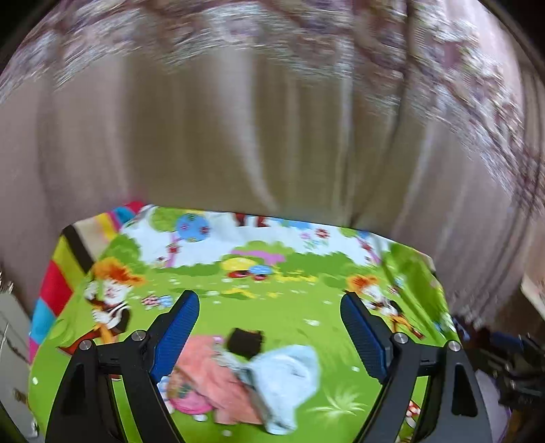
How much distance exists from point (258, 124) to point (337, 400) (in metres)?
0.56

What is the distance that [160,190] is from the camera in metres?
0.51

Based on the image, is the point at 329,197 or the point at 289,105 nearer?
the point at 289,105

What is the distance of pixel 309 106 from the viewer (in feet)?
1.37

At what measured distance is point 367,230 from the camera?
69.9 centimetres

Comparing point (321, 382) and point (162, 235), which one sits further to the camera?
point (162, 235)

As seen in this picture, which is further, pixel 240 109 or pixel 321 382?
pixel 240 109

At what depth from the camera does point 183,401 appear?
18.6 centimetres

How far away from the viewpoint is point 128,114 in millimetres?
351

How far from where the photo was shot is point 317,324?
1.225 feet

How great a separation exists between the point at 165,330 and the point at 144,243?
49.8 centimetres

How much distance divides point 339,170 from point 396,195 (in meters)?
0.23

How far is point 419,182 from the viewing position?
54.9cm

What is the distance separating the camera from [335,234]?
26.70 inches

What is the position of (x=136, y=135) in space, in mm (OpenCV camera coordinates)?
(-321, -243, 393)

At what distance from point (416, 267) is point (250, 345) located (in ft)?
1.60

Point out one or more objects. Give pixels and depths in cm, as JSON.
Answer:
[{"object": "pink cloth", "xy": [211, 371], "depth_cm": 20.6}, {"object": "blue cloth", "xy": [286, 381], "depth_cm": 22.7}]

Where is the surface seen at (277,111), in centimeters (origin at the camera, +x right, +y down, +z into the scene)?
(2.1, -28.6, 42.6)
